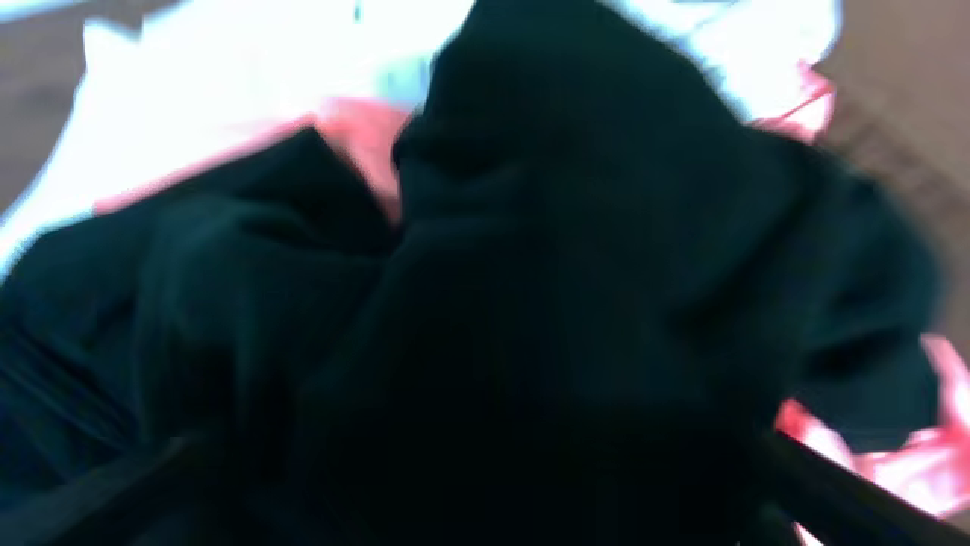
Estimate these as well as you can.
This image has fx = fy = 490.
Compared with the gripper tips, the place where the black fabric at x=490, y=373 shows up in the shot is higher.
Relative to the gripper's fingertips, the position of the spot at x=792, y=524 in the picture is lower.
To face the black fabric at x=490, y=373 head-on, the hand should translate 2 mm to the right and 16 mm up.
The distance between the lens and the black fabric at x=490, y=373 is 91 mm.
